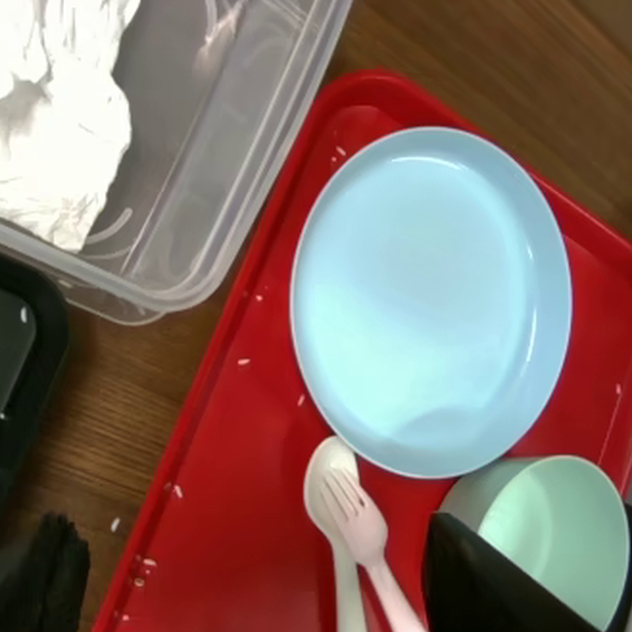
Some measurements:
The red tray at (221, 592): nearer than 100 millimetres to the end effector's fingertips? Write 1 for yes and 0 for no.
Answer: 0
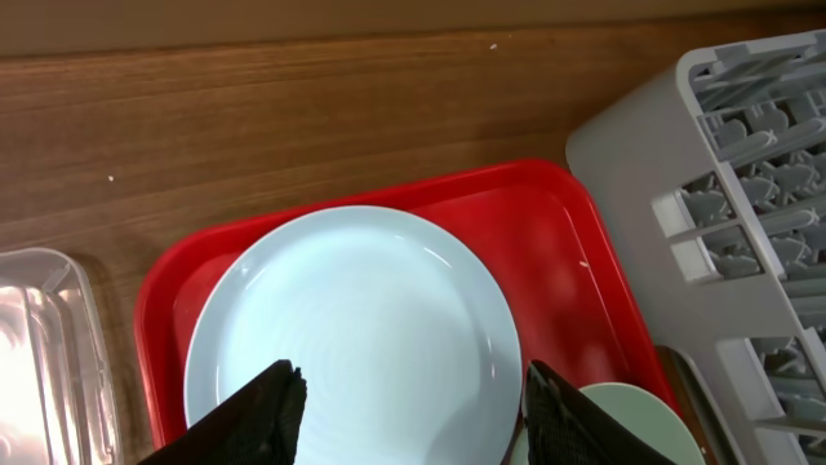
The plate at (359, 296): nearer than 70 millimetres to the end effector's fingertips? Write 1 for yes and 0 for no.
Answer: 0
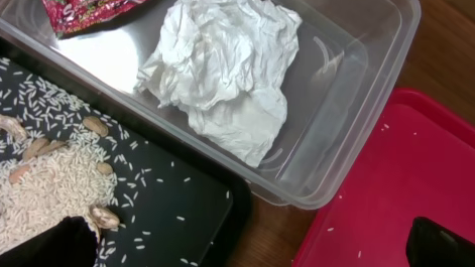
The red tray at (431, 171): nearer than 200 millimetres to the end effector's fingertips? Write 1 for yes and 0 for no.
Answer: 0
